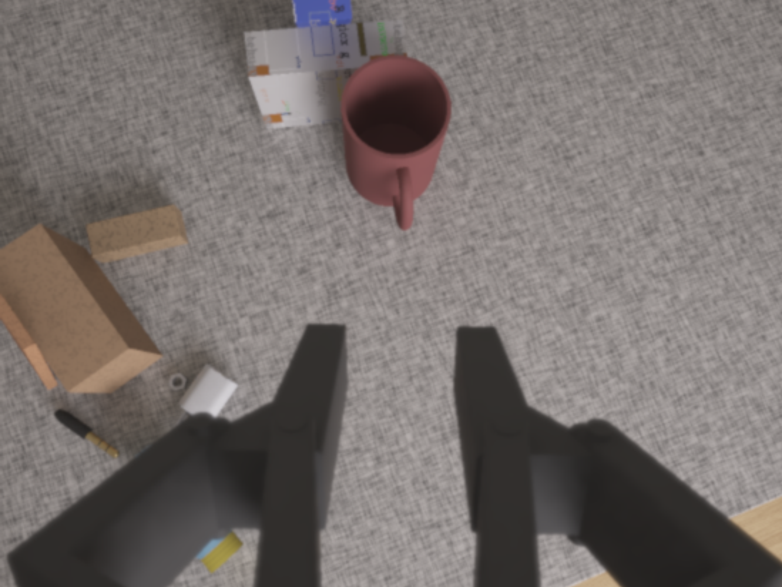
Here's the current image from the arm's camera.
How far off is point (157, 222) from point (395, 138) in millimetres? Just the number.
216
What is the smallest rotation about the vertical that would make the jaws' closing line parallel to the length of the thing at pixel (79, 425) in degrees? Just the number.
33
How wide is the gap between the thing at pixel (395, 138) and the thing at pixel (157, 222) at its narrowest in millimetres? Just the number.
147
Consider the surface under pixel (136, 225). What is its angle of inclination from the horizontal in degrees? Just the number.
0
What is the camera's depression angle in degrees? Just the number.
80
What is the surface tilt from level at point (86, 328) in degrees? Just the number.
0
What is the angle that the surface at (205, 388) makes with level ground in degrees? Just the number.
2
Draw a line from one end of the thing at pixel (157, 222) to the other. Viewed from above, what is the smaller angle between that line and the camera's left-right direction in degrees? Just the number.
15
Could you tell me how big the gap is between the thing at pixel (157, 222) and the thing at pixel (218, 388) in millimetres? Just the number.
106
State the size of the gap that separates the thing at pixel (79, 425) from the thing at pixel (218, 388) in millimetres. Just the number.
46
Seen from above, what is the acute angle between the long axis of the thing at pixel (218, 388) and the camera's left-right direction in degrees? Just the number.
56
